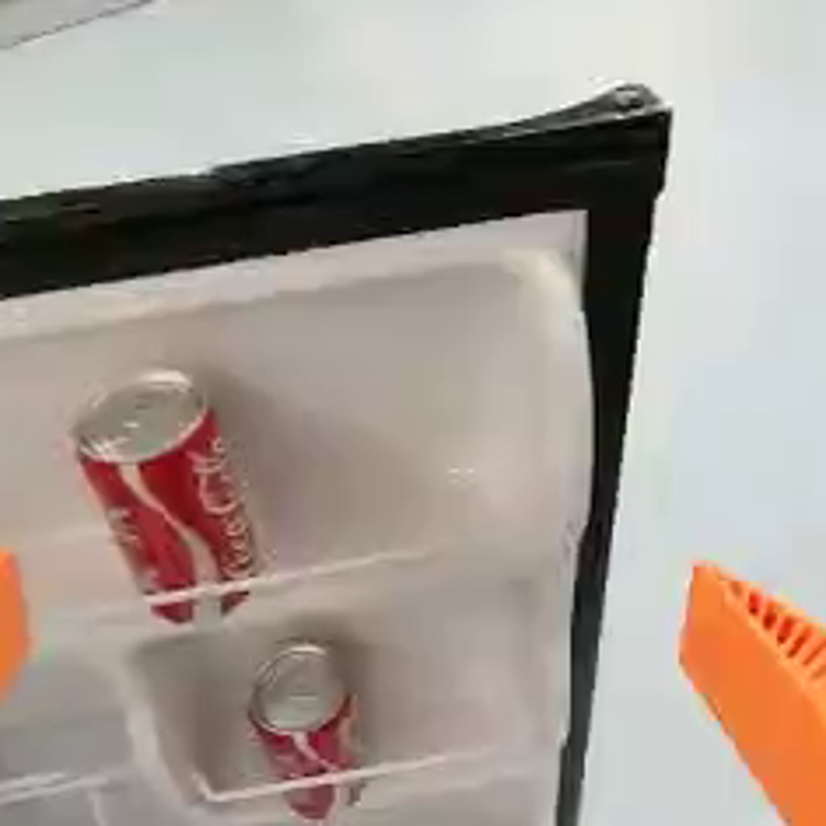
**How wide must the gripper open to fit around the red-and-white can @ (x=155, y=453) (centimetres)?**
5.1 cm.

